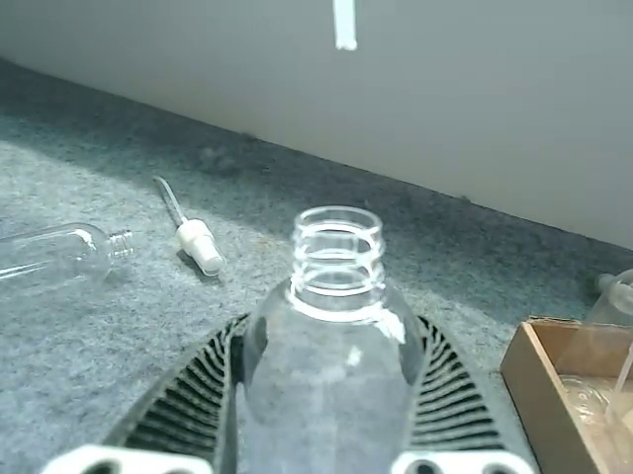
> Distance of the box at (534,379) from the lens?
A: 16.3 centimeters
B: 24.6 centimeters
B
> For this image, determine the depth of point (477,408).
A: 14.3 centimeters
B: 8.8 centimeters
B
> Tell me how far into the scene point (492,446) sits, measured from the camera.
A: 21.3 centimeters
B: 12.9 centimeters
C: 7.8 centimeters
C
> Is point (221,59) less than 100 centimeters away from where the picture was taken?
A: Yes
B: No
A
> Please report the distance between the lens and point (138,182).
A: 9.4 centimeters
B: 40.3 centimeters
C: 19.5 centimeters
B
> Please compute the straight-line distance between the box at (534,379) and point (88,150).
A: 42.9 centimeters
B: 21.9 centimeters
A
